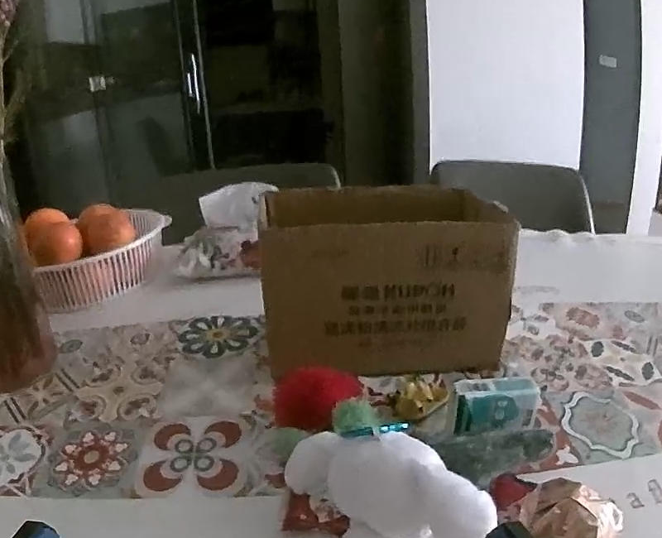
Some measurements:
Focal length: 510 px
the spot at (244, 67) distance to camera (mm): 1750
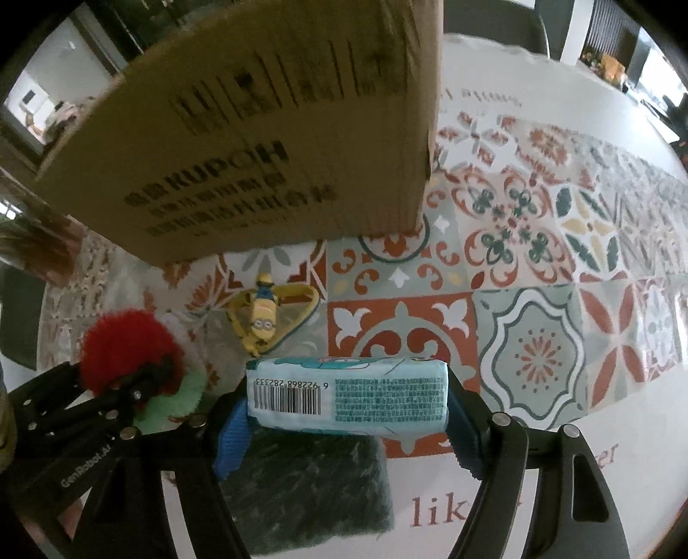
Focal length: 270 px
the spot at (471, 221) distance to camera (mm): 172
